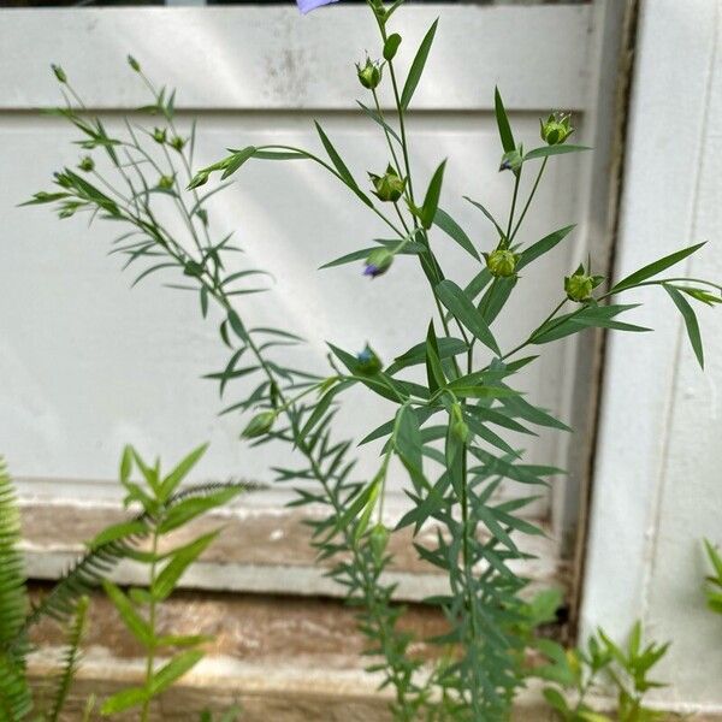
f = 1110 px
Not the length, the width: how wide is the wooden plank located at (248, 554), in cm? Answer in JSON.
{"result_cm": 4.8}
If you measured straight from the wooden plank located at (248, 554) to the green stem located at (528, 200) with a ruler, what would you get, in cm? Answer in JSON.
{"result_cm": 39.3}
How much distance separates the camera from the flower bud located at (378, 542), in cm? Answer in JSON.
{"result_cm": 36.9}
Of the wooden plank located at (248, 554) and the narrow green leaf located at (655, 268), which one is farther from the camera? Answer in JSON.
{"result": "wooden plank"}
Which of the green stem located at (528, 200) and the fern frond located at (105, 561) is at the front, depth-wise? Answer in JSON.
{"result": "green stem"}
